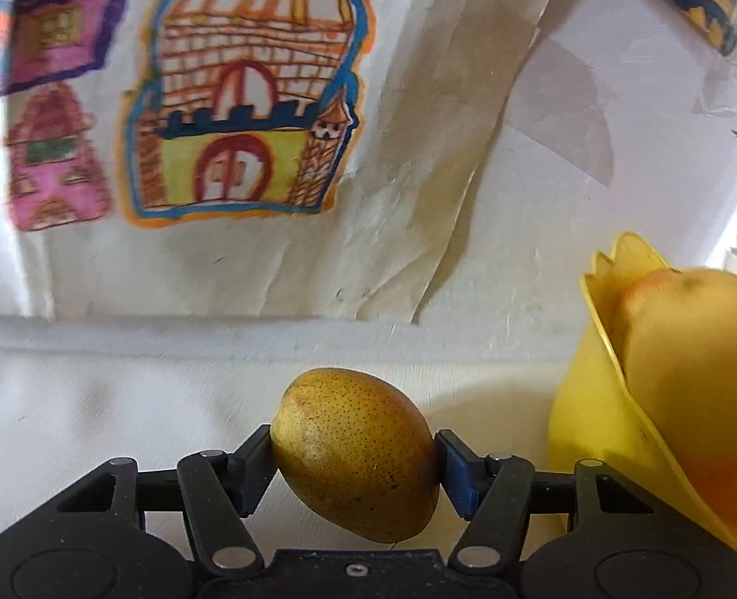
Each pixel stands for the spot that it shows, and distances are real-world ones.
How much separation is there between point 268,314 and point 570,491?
0.480 feet

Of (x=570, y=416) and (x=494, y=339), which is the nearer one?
(x=570, y=416)

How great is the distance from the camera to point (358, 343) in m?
0.214

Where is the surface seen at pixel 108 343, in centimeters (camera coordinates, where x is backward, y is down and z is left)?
(-17.8, 1.9, 12.9)

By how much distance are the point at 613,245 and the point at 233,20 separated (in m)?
0.198

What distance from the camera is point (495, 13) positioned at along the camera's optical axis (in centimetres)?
12.0

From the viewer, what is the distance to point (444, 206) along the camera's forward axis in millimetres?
172

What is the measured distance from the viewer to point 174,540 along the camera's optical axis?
0.118 meters

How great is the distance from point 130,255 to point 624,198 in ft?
0.764

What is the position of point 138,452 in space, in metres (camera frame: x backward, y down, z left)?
(-0.152, 0.064, 0.099)

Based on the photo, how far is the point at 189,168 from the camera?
13.4 cm

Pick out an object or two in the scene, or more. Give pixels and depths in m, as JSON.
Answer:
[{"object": "yellow plastic bowl", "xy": [593, 428], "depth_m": 0.135}, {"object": "speckled yellow pear", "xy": [355, 455], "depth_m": 0.108}]

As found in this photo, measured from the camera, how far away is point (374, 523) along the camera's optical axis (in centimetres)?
10.9

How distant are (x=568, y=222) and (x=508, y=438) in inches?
4.57

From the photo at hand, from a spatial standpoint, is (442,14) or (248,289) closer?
(442,14)

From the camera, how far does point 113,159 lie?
4.85 inches

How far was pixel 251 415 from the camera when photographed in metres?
0.182
